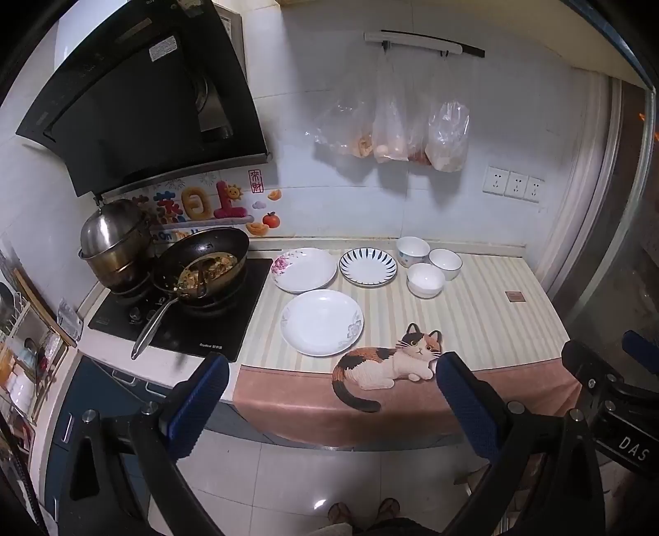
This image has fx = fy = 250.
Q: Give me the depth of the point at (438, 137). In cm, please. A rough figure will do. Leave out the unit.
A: 48
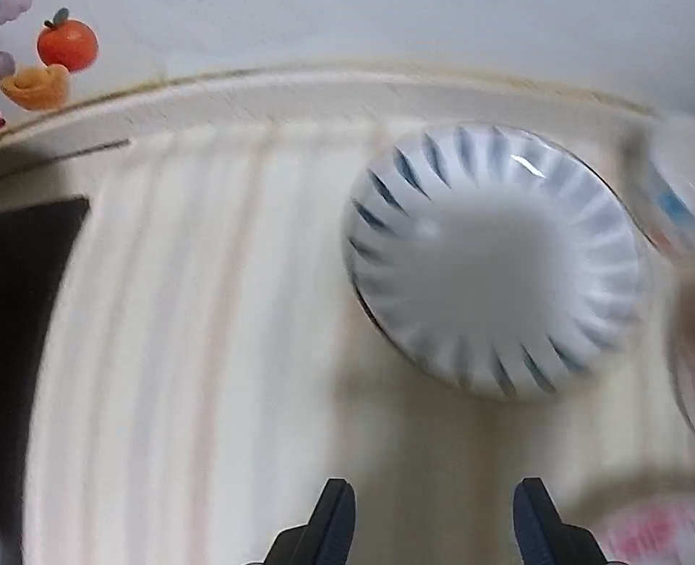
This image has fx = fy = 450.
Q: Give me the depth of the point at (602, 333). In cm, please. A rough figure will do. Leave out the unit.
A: 24
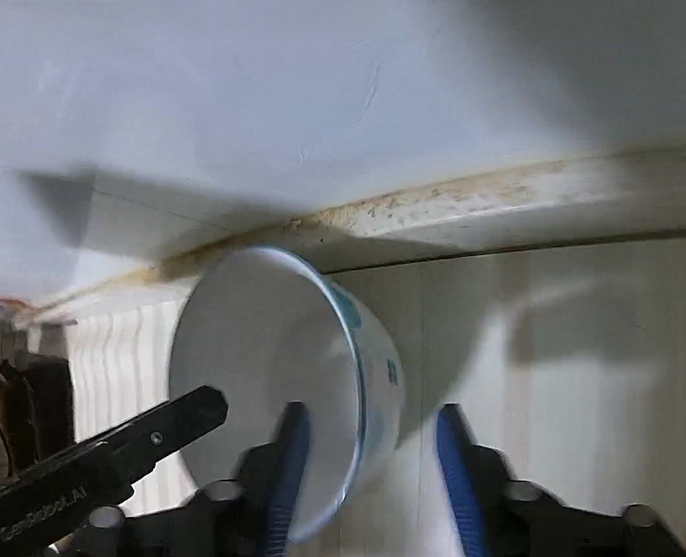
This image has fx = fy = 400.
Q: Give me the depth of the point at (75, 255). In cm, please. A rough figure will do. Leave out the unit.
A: 22
